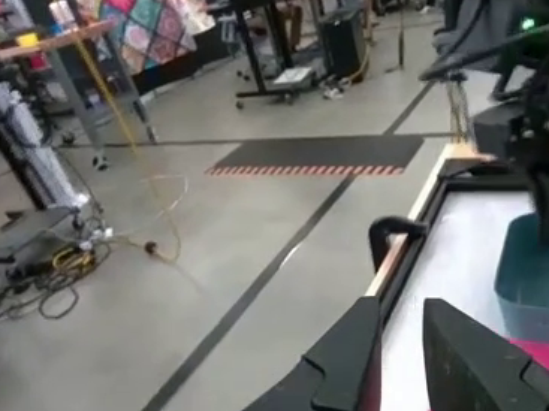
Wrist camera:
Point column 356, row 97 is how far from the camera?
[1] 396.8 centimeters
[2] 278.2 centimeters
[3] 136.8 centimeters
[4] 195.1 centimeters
1
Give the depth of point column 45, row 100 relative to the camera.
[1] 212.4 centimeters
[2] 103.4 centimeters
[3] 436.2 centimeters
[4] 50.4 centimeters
3
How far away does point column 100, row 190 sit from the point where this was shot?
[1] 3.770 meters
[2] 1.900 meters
1
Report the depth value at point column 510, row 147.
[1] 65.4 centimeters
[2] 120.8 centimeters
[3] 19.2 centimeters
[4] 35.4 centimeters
4
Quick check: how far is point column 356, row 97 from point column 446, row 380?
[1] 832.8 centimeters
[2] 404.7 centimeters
2
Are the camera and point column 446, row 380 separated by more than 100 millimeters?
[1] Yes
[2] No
2
